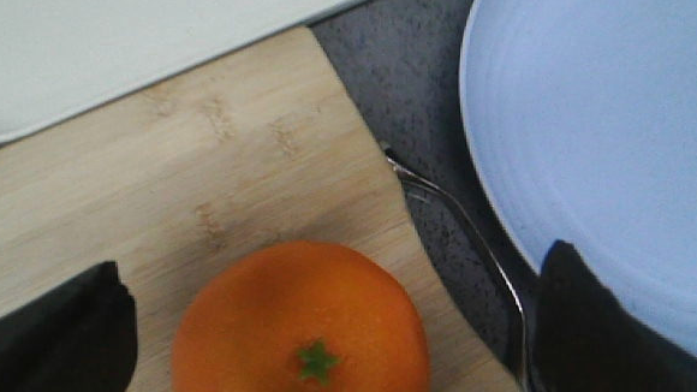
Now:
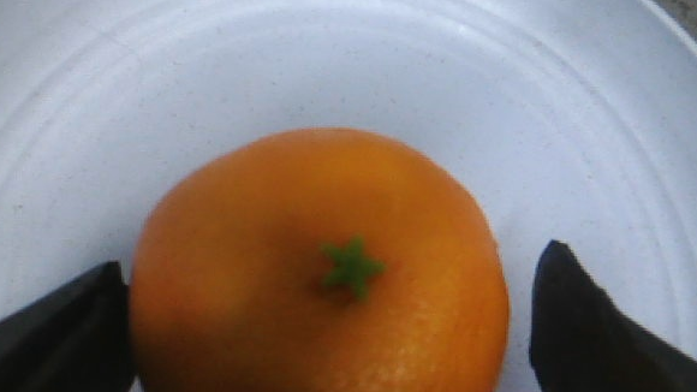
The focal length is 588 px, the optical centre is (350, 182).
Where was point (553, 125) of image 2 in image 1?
out of view
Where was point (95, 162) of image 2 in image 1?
[569, 11]
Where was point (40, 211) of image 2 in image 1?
[538, 30]
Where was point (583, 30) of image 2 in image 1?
out of view
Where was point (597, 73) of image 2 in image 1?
out of view
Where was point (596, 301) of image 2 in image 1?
on the gripper
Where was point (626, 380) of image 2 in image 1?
on the gripper
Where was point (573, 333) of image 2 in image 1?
on the gripper
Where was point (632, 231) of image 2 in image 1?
out of view
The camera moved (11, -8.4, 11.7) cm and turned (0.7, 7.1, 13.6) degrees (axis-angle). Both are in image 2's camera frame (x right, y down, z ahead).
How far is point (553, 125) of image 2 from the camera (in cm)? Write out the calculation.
Match in image 1: out of view, so can't triangulate
Estimated depth ≈ 17.3 cm
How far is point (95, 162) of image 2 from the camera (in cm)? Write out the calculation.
Match in image 1: (569, 11)
Lens distortion: small
Corrected for the turn = (569, 11) rotated by (-0.7, -7.1, -13.6) degrees = (446, -12)
Shift in x = 446 − 95 = 351 px
Pixels from centre = 446 − 350 = 96 px
Depth = (focal length × move right − pixels from centre × move ahead) ÷ shift = (588 × 11 − 96 × 11.7) ÷ 351 = (6468 − 1123.2) ÷ 351 = 5344.8 ÷ 351 = 15.2 cm
